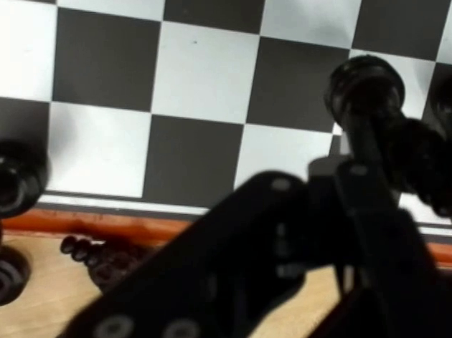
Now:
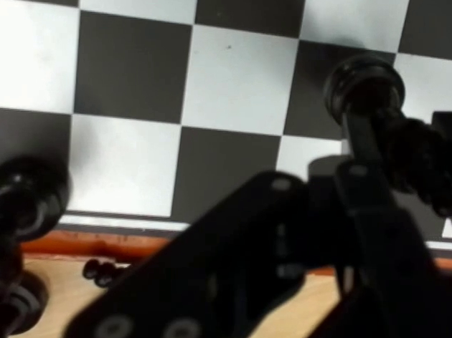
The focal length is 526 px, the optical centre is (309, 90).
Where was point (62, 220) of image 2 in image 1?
[41, 200]
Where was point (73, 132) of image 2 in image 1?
[52, 119]
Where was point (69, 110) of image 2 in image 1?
[48, 98]
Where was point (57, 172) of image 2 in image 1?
[36, 155]
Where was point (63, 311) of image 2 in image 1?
[45, 285]
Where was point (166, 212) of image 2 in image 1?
[138, 193]
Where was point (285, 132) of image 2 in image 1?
[248, 120]
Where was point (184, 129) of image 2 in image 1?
[153, 116]
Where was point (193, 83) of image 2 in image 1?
[162, 74]
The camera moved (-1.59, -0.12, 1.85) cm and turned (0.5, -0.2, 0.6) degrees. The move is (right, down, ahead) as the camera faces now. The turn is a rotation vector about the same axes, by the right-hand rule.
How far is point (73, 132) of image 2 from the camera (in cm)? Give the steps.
In image 1: (52, 119)
Lens distortion: small
Corrected for the turn = (52, 119) rotated by (-0.5, 0.2, -0.6) degrees = (54, 126)
Shift in x = 54 − 73 = -19 px
Pixels from centre = 54 − 309 = -255 px
Depth = (focal length × move right − pixels from centre × move ahead) ÷ shift = (526 × (-1.59) − (-255) × 1.85) ÷ (-19) = (-836.34 − (-471.75)) ÷ (-19) = -364.59 ÷ (-19) = 19.2 cm
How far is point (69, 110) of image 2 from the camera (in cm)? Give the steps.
In image 1: (48, 98)
Lens distortion: small
Corrected for the turn = (48, 98) rotated by (-0.5, 0.2, -0.6) degrees = (50, 105)
Shift in x = 50 − 69 = -19 px
Pixels from centre = 50 − 309 = -259 px
Depth = (focal length × move right − pixels from centre × move ahead) ÷ shift = (526 × (-1.59) − (-259) × 1.85) ÷ (-19) = (-836.34 − (-479.15)) ÷ (-19) = -357.19 ÷ (-19) = 18.8 cm
